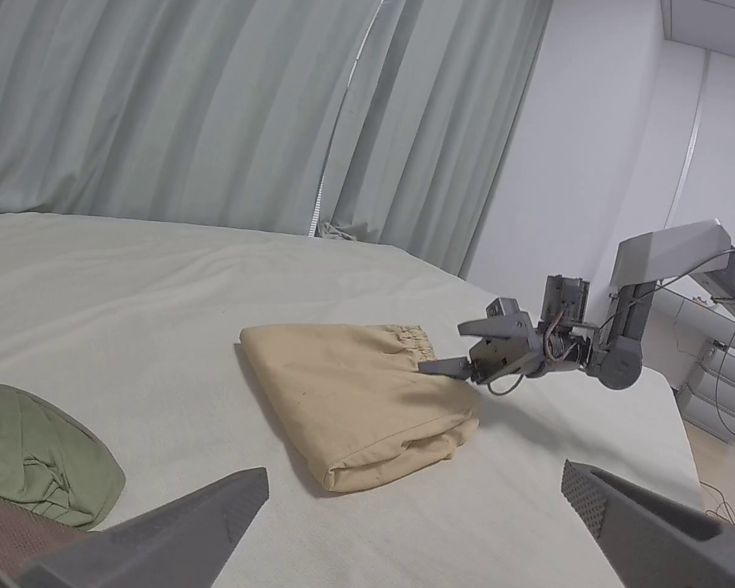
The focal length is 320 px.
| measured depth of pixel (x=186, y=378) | 31.3 cm |
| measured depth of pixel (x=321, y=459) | 22.9 cm |
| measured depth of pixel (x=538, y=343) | 32.1 cm |
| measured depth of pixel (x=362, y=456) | 23.9 cm |
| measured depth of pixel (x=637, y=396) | 58.3 cm |
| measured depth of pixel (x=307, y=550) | 18.1 cm |
